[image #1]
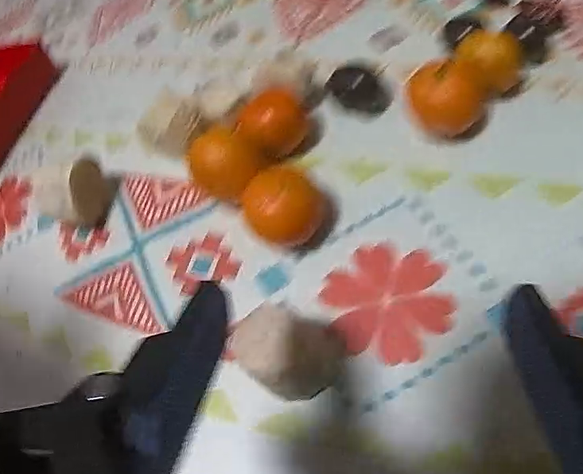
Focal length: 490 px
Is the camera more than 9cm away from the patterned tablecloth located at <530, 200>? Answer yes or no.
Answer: yes
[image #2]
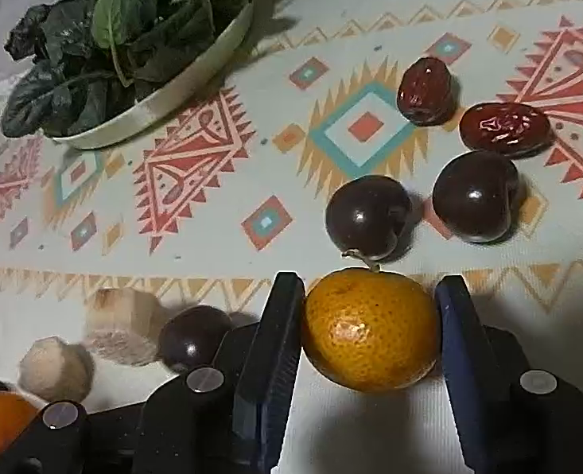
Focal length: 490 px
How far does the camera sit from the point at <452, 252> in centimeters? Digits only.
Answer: 15.0
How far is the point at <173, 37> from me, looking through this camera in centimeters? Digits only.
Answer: 23.1
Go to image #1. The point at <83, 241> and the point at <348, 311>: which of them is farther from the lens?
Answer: point at <83, 241>
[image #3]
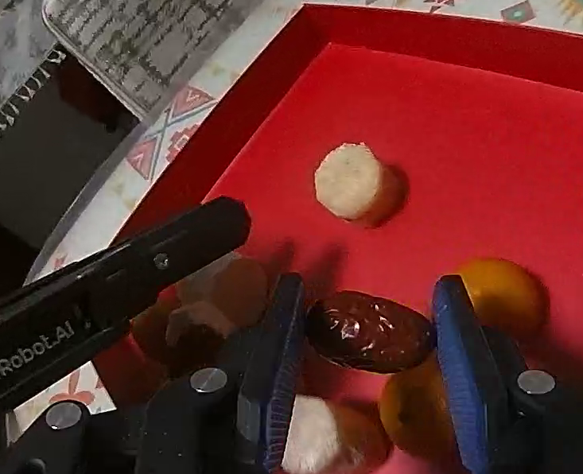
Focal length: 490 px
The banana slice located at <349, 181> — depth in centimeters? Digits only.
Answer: 19.8
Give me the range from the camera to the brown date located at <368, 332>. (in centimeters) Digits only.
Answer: 10.8
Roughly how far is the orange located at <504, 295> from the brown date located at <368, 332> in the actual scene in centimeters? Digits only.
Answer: 5.5
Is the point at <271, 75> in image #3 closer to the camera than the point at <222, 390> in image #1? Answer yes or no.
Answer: no
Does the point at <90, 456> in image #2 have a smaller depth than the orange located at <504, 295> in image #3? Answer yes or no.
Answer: yes
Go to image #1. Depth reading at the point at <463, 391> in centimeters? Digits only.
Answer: 16.6
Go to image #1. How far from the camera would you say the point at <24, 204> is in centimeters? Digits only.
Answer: 27.5
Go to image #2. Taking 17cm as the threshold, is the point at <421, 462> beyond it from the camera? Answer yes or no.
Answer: no
